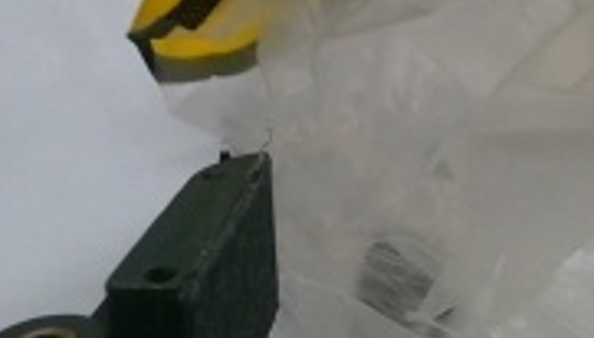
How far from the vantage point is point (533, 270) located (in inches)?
7.21

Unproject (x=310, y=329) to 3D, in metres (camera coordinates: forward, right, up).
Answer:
(0.179, 0.004, -0.040)

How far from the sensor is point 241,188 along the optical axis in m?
0.094

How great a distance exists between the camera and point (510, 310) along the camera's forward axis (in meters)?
0.177

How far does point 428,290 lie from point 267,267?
92mm

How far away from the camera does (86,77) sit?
253 mm

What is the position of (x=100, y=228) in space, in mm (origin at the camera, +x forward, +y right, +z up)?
(209, -54, -16)

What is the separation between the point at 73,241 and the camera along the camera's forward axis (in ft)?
0.677

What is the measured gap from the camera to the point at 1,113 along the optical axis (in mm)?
241

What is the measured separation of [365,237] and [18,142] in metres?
0.114

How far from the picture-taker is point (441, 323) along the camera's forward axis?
0.176 meters

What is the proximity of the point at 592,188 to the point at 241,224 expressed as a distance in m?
0.140

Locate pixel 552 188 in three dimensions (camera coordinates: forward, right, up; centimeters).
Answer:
(19.5, 7.3, -0.6)

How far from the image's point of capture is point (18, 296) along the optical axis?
19.4cm

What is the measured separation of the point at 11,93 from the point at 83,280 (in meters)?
0.083

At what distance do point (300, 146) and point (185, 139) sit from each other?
4.4 cm

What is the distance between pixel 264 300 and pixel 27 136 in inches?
6.24

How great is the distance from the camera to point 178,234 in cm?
8.2
